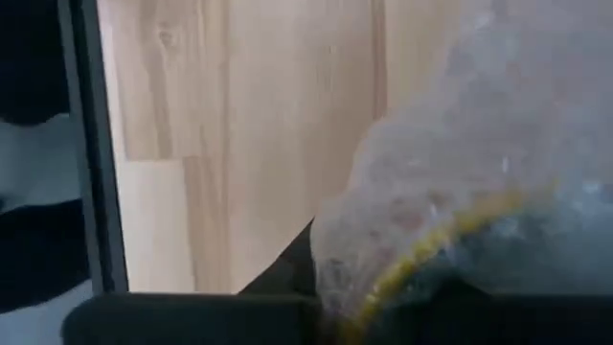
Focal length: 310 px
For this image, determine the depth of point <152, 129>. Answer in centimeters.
The distance from the camera to point <152, 129> is 15.1 centimeters.
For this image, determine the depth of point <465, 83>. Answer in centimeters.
The distance from the camera to point <465, 83> is 13.9 centimeters.
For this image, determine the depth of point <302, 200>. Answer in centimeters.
The distance from the camera to point <302, 200> is 14.8 centimeters.
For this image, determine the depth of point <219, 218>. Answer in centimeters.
The distance from the camera to point <219, 218> is 15.0 centimeters.
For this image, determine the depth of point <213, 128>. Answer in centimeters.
The distance from the camera to point <213, 128> is 14.9 centimeters.
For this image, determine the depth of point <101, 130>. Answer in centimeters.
The distance from the camera to point <101, 130> is 15.0 centimeters.
